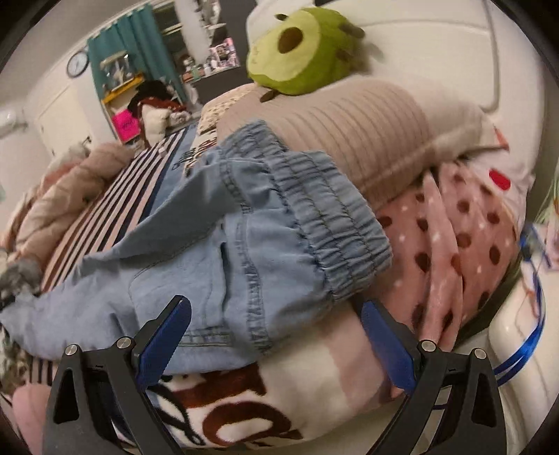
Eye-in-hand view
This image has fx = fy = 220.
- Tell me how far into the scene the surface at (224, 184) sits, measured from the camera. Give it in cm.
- roughly 16.8 centimetres
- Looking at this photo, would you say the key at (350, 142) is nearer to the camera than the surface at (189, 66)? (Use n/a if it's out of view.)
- n/a
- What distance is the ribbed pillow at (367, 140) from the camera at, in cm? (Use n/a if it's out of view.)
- roughly 18.7 centimetres
